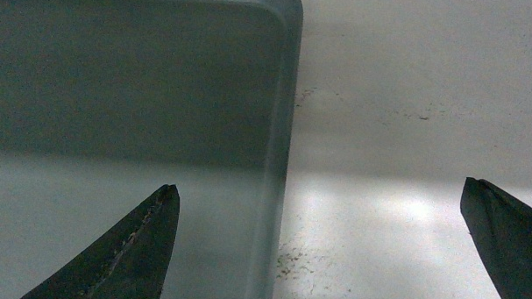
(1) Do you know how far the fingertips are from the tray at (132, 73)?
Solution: My estimate: 124 mm.
